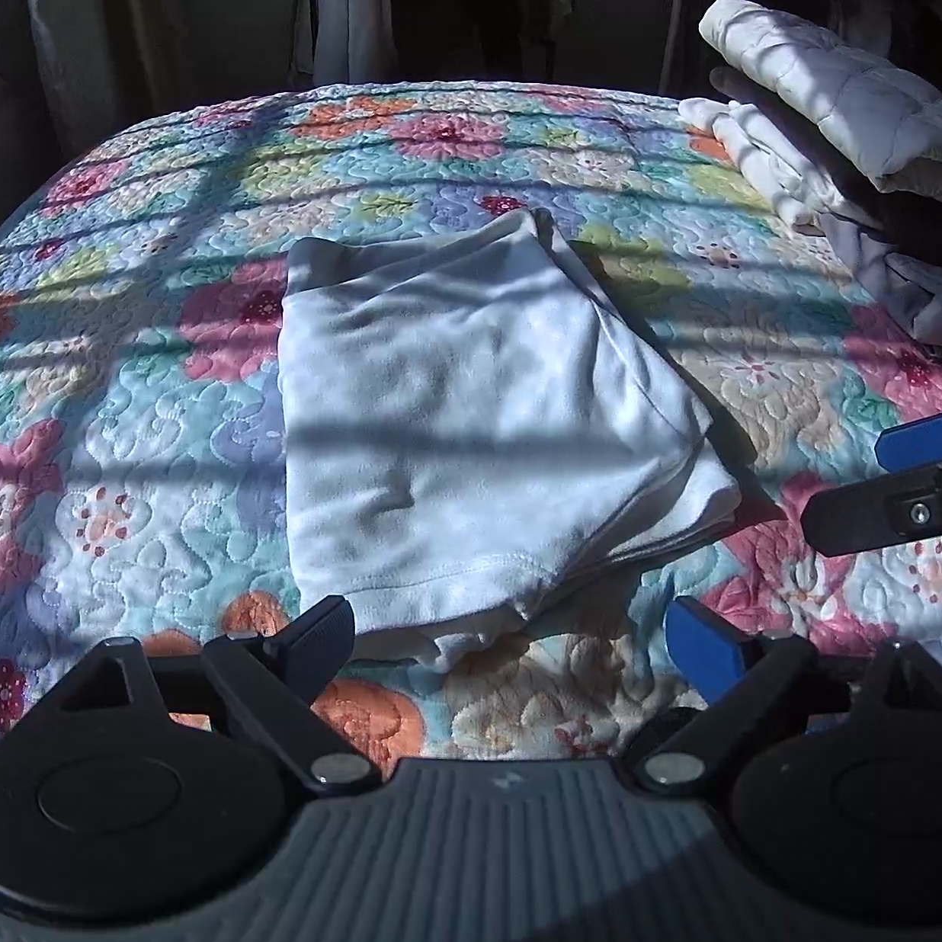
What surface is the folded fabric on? A colorful floral quilt
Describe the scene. A folded white piece of fabric lies on a colorful floral quilt, crossed by bands of sunlight and shadow. More folded fabric items are stacked at the right, and a dark gripper with blue-tipped fingers is in the foreground. The background is dark.
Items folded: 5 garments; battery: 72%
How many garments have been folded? 5 garments have been folded.
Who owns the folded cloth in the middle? I can't tell from the photo who owns it.
What does the white garment near column 482, row 442 measure across (cm)? 25.5 centimetres
